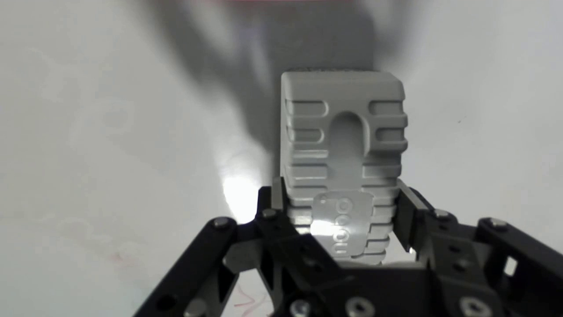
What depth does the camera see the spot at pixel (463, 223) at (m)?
Somewhere near 0.230 m.
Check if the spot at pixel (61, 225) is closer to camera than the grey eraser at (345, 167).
No.
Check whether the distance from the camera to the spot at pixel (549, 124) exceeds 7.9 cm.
Yes.
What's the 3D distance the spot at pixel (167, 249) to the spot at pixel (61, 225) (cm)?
About 6.7 cm.
